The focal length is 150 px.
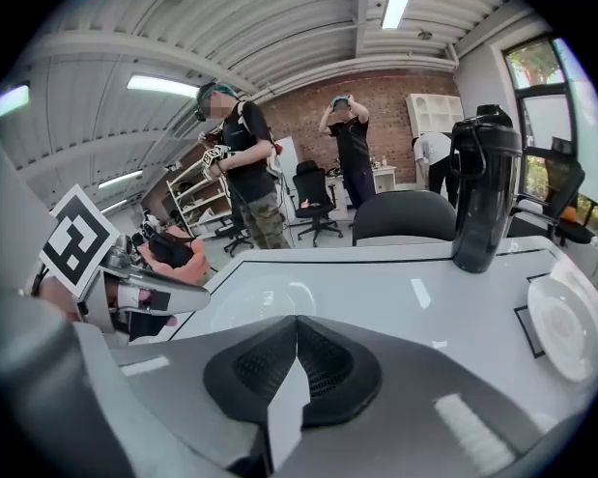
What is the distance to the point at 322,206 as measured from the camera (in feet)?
6.254

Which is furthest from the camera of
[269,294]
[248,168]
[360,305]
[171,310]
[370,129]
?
[370,129]

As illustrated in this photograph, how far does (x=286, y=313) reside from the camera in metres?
0.181

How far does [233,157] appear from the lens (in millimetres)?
666

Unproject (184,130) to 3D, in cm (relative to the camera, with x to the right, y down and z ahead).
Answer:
(-234.5, -224.2, 213.6)

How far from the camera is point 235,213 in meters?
2.290

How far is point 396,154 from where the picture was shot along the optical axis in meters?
2.131

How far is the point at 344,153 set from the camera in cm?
143.1

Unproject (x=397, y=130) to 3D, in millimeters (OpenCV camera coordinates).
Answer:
(1712, -1898, 1934)

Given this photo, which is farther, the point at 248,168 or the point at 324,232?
the point at 324,232

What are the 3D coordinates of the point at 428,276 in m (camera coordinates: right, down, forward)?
(0.179, 0.051, 0.159)

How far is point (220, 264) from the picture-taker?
7.168 ft

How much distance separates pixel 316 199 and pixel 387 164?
157.3 centimetres

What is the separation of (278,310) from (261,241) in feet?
3.251

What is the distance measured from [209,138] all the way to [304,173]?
5.044 ft

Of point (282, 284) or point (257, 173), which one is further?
point (257, 173)

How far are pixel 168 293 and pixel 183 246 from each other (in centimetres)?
187.4

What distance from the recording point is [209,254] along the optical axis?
2.707 meters

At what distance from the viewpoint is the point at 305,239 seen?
7.060 ft

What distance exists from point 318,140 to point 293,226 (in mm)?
1678

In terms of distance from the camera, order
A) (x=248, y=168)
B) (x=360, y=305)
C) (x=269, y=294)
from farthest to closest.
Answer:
(x=248, y=168) → (x=269, y=294) → (x=360, y=305)

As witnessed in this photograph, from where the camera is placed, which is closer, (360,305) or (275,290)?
(360,305)

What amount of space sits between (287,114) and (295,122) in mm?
218
